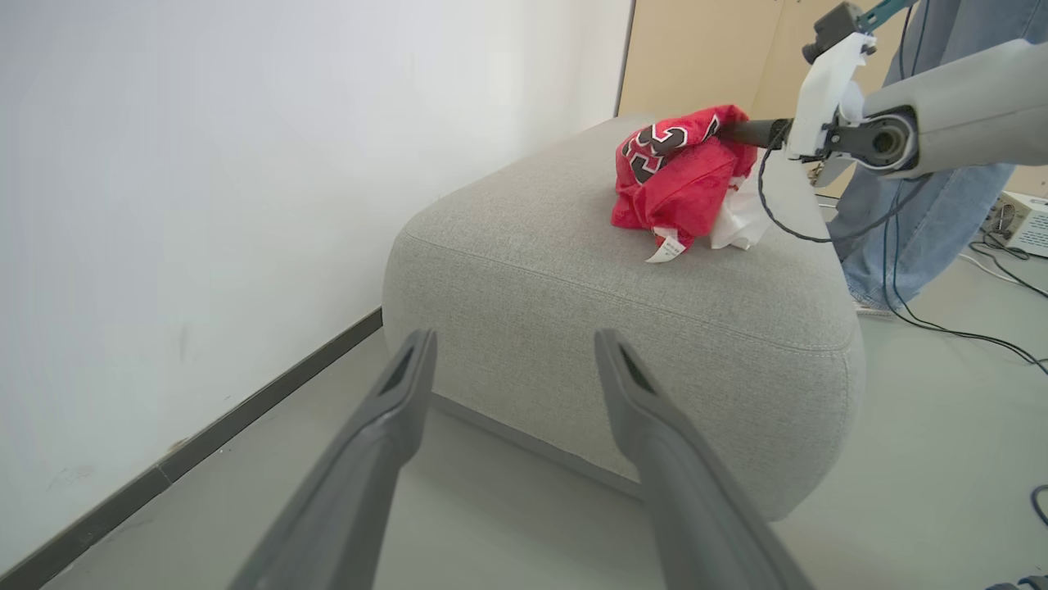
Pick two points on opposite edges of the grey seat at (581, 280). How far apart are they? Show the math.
True size ≈ 53.4 cm
Endpoints: (428, 208), (855, 409)
Size in pixels = sqrt((855 - 428)^2 + (409 - 208)^2) = 472 px
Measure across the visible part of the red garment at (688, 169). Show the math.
True size ≈ 12.2 cm
Endpoints: (618, 148), (736, 184)
Size in pixels = sqrt((736 - 618)^2 + (184 - 148)^2) = 123 px
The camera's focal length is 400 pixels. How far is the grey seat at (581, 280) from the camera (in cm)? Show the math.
Distance = focal length * true size / size in pixels = 400 * 53.4 / 472 = 45.3 cm
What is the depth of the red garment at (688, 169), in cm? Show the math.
Distance = focal length * true size / size in pixels = 400 * 12.2 / 123 = 39.7 cm
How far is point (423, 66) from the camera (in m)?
0.773
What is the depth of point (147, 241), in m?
0.479
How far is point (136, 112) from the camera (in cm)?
43.1
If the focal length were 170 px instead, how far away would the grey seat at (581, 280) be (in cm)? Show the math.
Distance = focal length * true size / size in pixels = 170 * 53.4 / 472 = 19.2 cm
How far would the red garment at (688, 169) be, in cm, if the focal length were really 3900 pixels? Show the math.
Distance = focal length * true size / size in pixels = 3900 * 12.2 / 123 = 386.8 cm
